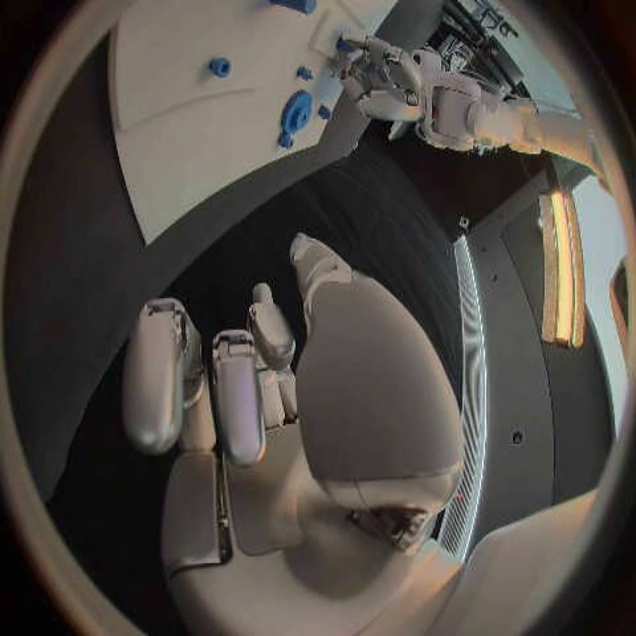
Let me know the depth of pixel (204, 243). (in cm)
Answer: 27.7
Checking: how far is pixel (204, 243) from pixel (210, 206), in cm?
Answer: 6.6
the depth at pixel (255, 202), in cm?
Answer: 34.4
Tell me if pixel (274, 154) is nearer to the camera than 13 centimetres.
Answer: Nope.
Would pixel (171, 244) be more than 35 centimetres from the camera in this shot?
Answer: Nope.
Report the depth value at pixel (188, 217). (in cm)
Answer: 20.2
